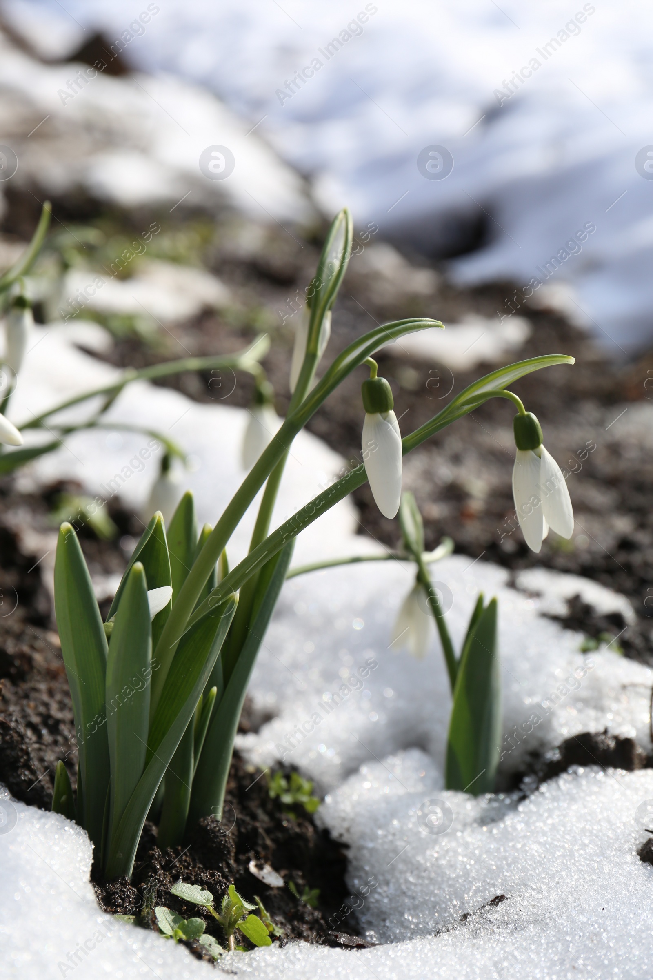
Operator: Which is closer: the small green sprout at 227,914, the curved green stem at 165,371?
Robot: the small green sprout
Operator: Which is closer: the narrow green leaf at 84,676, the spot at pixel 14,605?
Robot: the narrow green leaf at 84,676
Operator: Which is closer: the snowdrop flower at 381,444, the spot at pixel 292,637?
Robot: the snowdrop flower at 381,444
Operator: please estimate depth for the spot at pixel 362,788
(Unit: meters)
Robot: 0.244 meters
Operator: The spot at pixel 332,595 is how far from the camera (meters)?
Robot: 0.322 meters
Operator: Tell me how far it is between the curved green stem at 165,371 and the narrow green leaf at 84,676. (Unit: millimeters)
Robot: 103 millimeters
